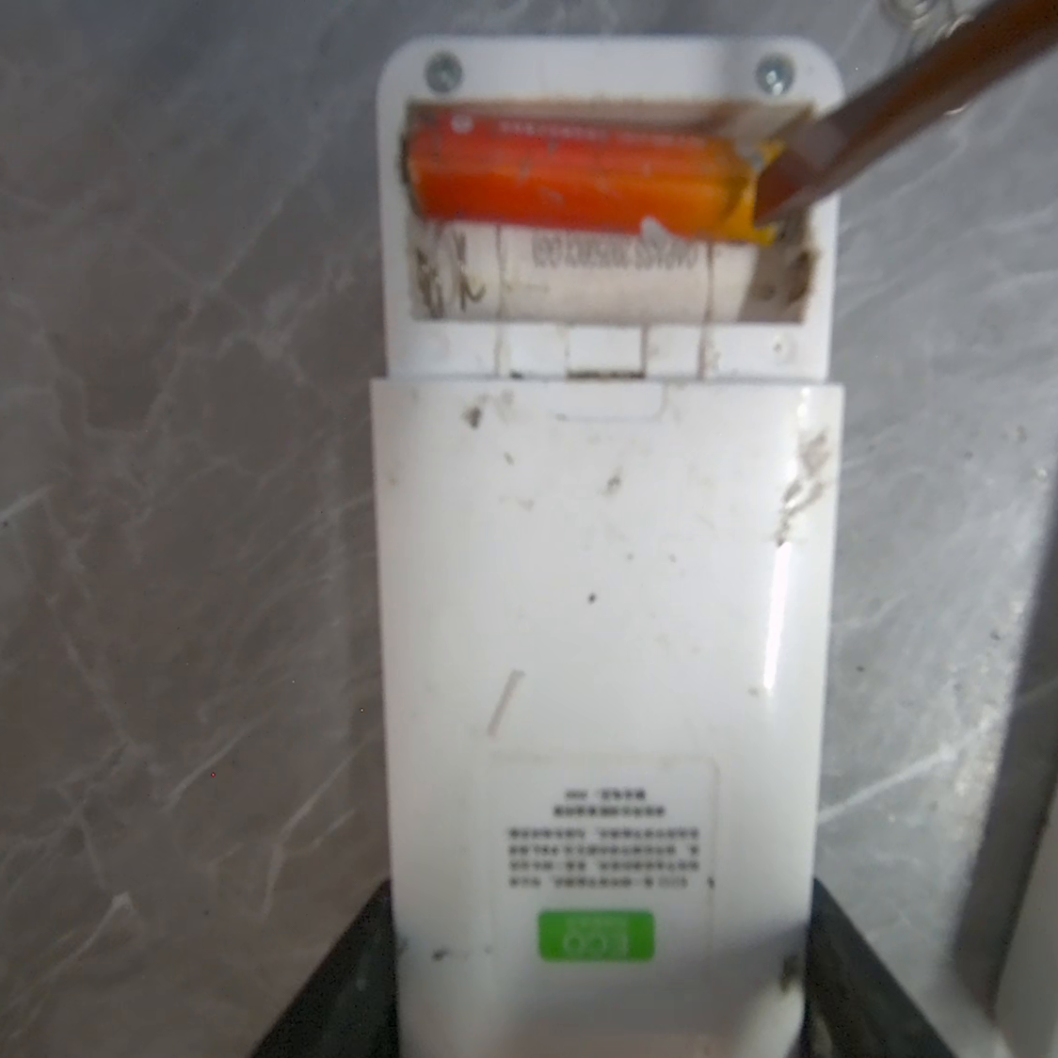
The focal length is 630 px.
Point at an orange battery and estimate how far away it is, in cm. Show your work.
Position in the image: (488, 167)
Edge pixels: (404, 161), (754, 187)
Span in the image = sqrt((754 - 404)^2 + (187 - 161)^2) = 351 px
Physical span: about 4.0 cm
Distance from the camera = focal length * physical span / span in the image = 630 * 4.0 / 351 = 7.2 cm
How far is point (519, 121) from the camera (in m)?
0.072
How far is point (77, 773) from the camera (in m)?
0.113
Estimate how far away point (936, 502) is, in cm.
8.5
